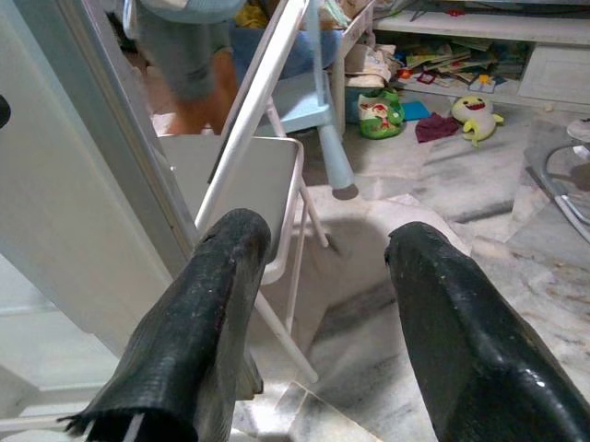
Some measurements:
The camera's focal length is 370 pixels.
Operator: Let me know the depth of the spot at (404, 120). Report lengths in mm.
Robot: 1426mm.
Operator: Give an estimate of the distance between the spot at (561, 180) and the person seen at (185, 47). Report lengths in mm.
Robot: 1143mm.
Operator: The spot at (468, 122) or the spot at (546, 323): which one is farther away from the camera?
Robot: The spot at (468, 122).
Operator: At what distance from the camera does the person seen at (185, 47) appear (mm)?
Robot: 865mm.
